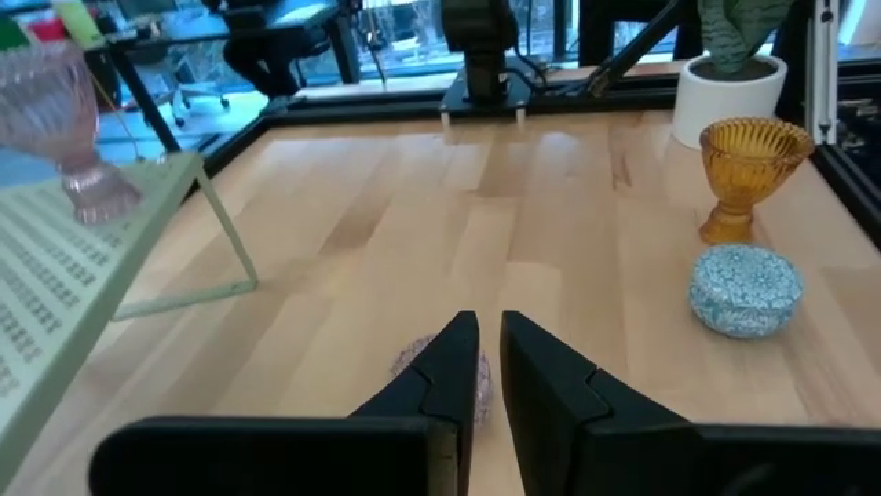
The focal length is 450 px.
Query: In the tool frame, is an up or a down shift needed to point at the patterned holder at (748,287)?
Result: down
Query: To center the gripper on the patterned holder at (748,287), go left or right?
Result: right
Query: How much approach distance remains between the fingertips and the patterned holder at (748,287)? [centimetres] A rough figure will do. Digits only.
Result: 17
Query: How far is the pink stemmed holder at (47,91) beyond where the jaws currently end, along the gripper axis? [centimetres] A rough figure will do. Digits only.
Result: 16
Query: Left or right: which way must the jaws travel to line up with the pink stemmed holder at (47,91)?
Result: left
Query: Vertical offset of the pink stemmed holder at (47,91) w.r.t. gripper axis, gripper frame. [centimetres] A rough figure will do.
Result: up 6
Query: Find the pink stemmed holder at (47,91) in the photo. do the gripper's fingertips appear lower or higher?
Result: lower
